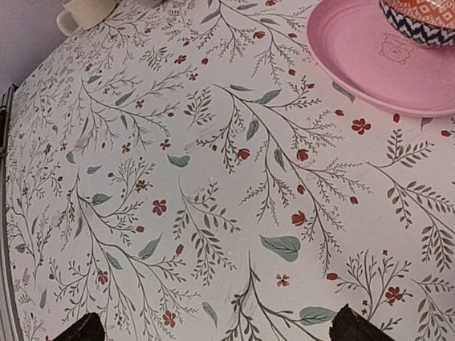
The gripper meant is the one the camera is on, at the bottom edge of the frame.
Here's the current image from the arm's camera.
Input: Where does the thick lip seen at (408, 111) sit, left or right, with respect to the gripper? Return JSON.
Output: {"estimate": "right"}
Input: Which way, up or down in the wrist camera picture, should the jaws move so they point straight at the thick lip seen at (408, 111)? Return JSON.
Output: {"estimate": "up"}
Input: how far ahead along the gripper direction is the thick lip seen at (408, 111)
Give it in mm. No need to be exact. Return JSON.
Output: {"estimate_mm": 119}
